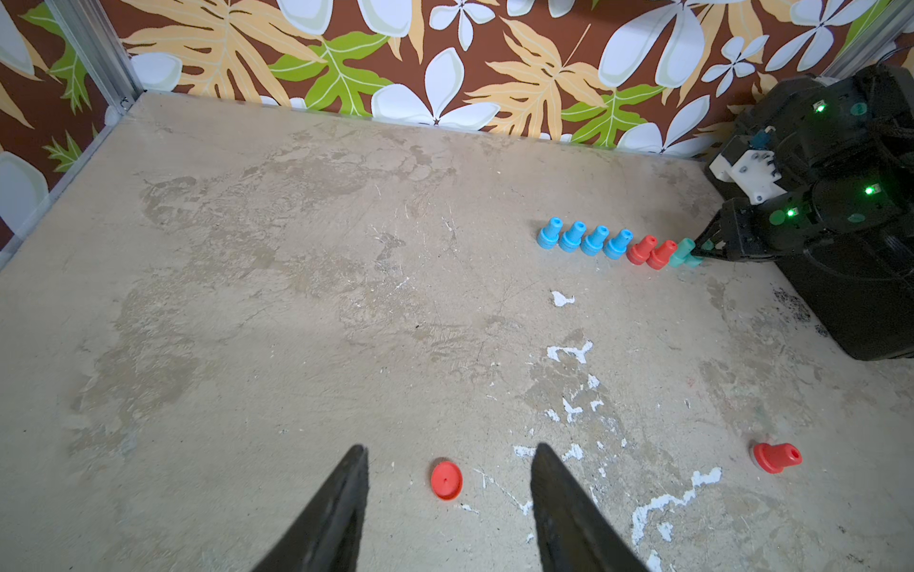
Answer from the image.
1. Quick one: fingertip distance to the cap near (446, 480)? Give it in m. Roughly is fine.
0.20 m
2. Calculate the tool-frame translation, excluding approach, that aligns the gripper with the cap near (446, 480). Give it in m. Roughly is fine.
0.01 m to the left, then 0.17 m down
